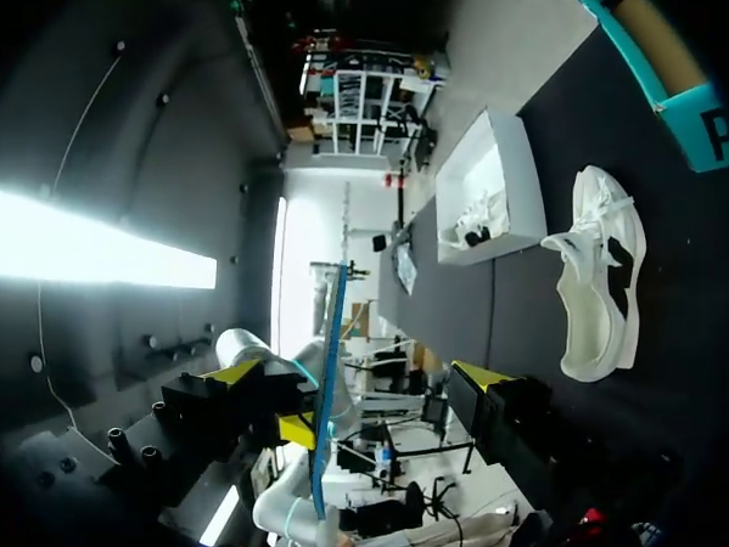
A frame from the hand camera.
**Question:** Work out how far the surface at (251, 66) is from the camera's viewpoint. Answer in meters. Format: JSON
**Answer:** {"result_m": 2.75}

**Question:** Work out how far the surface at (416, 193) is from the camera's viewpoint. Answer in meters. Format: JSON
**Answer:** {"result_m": 4.06}

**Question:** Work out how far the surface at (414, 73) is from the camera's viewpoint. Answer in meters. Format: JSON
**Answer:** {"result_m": 2.52}

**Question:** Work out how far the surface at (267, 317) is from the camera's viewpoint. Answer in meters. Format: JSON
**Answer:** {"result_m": 4.58}

